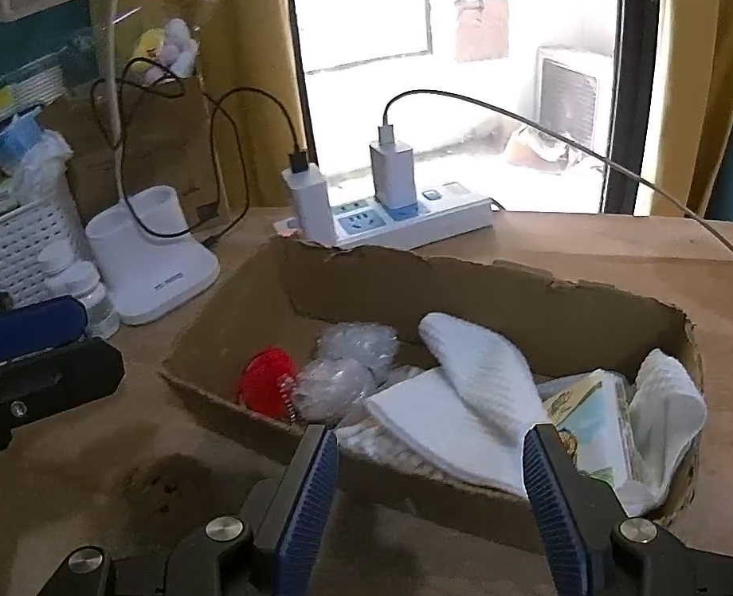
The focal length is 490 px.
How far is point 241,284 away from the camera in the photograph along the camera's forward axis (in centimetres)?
30.5

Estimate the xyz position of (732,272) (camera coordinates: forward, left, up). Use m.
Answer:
(0.332, -0.307, 0.023)

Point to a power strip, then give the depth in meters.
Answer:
[405, 217], 0.414 meters

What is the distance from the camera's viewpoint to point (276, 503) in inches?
3.48

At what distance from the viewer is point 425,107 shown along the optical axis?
7.090 ft

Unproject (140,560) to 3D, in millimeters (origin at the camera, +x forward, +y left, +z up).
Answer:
(75, 44, -48)

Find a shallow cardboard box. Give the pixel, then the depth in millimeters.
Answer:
[405,280], 292 millimeters

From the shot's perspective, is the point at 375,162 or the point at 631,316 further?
the point at 375,162

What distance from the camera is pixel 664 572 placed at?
0.058m

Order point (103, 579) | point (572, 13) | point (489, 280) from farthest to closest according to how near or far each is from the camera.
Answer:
point (572, 13)
point (489, 280)
point (103, 579)

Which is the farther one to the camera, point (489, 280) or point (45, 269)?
point (45, 269)

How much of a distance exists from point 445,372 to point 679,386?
114 millimetres

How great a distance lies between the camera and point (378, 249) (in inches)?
11.47

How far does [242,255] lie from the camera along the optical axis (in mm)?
452

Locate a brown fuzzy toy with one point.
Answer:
[162, 488]

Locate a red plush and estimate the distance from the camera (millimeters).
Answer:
[266, 376], 269 millimeters

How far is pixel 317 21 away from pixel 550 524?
2219 millimetres

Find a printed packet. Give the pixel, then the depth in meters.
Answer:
[593,424], 0.191 meters

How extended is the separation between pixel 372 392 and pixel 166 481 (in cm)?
12.1

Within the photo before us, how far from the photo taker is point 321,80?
2048 mm

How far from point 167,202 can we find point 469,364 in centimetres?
30.9

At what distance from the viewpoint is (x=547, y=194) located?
197.6 centimetres
